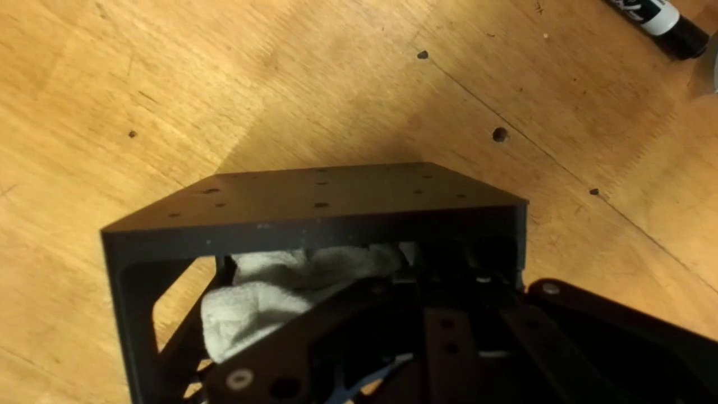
Operator: Estimate the distance between the camera and the surface at column 321, row 151. (in cm) Use a full sentence.
Robot: The camera's distance to the surface at column 321, row 151 comes out to 25.5 cm.
Operator: How distant is the surface at column 91, row 186 from the surface at column 623, row 42 (cm)? Use a full sentence.
Robot: In the real scene, the surface at column 623, row 42 and the surface at column 91, row 186 are separated by 33.7 cm, point to point.
Operator: How far apart are the surface at column 600, row 51 and the surface at column 107, row 91 in real space, point to point (cm)? Use a full sentence.
Robot: The segment joining the surface at column 600, row 51 and the surface at column 107, row 91 has a length of 29.7 cm.
